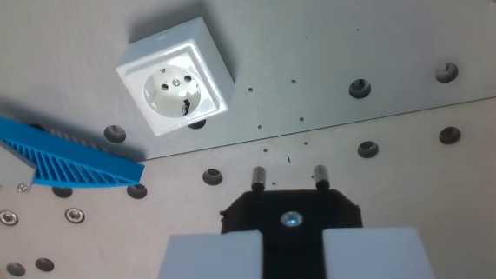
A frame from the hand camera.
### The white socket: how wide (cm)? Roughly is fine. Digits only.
7

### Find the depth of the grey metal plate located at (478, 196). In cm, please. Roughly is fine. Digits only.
49

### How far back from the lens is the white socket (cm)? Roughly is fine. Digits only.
39

